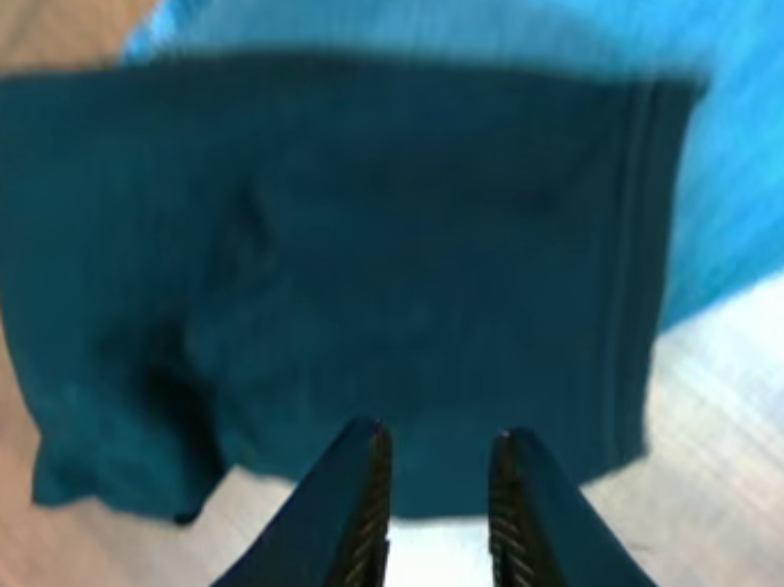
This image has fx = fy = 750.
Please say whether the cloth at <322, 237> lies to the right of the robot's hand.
Nope
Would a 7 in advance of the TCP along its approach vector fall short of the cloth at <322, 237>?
Nope
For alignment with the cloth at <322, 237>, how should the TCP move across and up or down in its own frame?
Left: 1.6 in, down: 1.8 in
